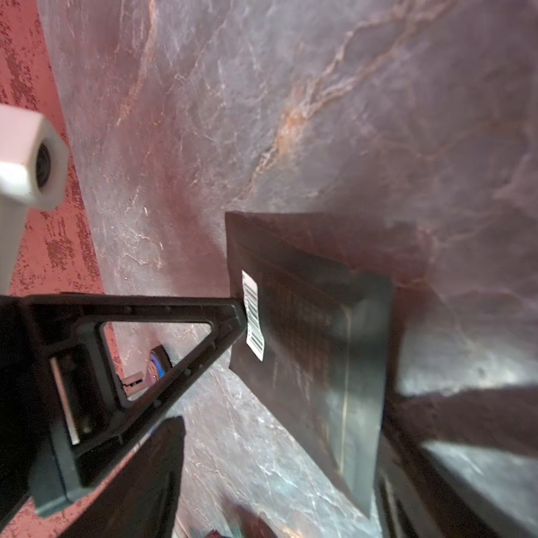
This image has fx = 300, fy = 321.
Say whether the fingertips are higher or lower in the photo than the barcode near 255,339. Lower.
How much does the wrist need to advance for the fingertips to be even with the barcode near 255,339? 4.7cm.
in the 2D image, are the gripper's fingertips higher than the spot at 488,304 No.
